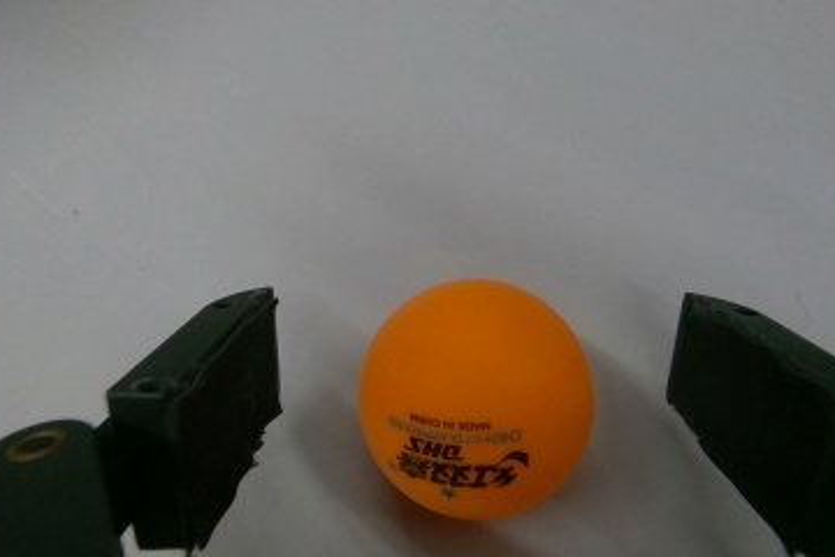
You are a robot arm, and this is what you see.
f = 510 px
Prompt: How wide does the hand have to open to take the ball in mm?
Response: 37 mm

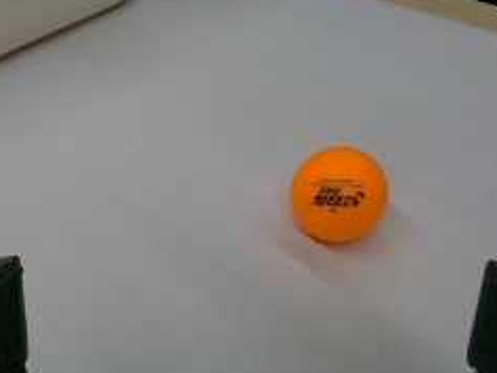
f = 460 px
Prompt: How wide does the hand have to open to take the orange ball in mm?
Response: 37 mm

